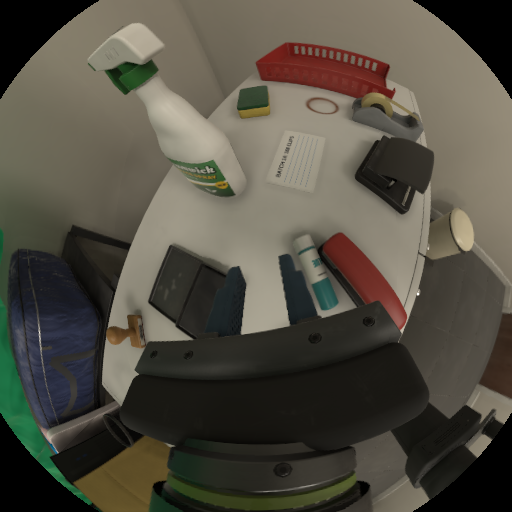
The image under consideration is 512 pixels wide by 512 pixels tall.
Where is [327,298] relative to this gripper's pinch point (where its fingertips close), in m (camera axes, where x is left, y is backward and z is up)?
(-0.080, -0.046, -0.038)

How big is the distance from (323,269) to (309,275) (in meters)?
0.019

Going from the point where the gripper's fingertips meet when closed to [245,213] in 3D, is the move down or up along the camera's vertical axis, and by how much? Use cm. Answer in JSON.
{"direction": "up", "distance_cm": 7.6}

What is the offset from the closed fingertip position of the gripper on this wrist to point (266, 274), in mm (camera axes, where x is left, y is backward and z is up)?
(-9, -90, -13)

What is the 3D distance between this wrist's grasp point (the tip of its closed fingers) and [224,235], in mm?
130

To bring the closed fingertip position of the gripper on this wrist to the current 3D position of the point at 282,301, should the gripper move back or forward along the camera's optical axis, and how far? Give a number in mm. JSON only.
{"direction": "forward", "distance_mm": 80}

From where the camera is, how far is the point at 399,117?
0.699ft

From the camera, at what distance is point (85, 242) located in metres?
0.499

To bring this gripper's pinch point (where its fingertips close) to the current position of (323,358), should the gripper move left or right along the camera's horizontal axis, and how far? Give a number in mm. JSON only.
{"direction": "right", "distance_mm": 16}

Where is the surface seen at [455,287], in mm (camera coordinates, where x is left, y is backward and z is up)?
(-1510, -746, -238)

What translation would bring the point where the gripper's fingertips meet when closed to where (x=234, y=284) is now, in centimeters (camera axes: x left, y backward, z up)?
(2.0, 2.6, -0.8)

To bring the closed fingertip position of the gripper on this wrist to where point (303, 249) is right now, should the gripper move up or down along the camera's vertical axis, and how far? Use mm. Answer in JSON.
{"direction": "up", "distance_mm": 20}

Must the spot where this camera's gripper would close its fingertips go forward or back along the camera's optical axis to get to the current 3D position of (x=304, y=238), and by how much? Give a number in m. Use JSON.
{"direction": "forward", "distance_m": 0.064}

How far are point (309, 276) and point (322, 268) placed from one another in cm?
1.9

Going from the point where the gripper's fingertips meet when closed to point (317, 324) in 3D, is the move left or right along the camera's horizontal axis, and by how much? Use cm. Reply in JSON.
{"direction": "right", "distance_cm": 1.8}

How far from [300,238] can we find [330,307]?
0.303 ft

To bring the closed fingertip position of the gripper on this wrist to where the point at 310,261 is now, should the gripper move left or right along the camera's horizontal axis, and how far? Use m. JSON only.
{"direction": "right", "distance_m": 0.061}

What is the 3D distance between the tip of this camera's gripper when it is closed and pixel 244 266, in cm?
10.0

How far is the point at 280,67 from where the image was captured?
264 millimetres

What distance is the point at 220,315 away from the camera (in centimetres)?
10.0
